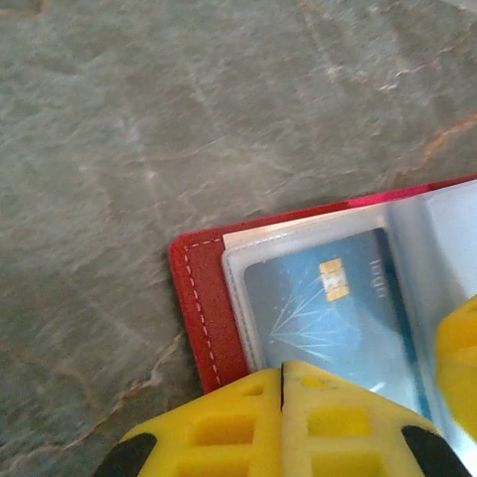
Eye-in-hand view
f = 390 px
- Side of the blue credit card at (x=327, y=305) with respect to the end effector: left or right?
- Right
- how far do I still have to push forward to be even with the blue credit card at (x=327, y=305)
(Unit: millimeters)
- 21 millimeters
